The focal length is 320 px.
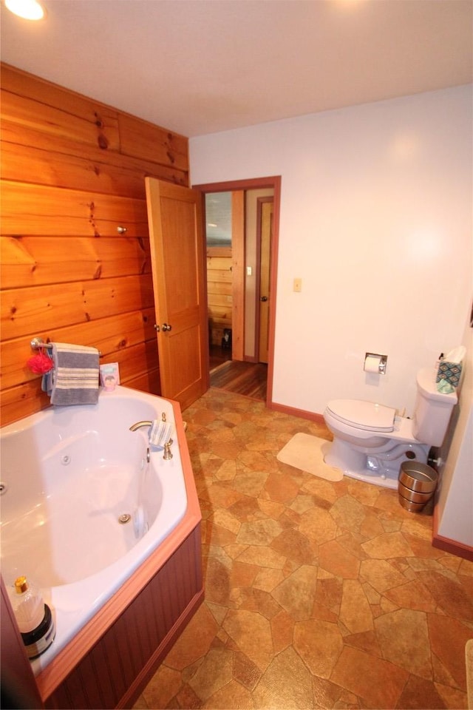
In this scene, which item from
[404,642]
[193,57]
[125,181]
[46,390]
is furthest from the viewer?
[125,181]

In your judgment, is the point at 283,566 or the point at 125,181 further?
the point at 125,181

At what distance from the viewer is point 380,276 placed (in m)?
2.31

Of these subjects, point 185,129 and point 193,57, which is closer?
point 193,57

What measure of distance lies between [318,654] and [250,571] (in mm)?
419

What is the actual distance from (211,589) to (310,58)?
2.60 meters

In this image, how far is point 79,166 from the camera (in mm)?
1981

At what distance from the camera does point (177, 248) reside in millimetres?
2602

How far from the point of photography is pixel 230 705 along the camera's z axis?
43.5 inches

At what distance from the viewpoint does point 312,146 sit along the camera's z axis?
231cm

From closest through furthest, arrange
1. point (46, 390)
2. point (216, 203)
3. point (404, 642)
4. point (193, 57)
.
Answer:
point (404, 642)
point (193, 57)
point (46, 390)
point (216, 203)

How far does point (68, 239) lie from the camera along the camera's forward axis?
197cm

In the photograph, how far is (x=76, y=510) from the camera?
1.82 metres

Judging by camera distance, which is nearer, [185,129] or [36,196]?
[36,196]

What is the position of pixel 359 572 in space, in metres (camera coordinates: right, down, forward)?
(0.60, 1.07, 1.56)

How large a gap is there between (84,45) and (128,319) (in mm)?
1544

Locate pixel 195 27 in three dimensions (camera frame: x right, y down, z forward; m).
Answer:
(-0.17, -1.38, 1.34)

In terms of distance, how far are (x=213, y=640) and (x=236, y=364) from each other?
3.13 meters

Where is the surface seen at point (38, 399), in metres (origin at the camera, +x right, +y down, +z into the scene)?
(-1.22, 0.27, 1.95)

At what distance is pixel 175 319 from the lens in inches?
105

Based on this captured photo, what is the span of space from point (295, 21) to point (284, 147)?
113 centimetres

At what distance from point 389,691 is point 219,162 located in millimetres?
3306

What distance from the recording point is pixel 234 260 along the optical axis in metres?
4.05
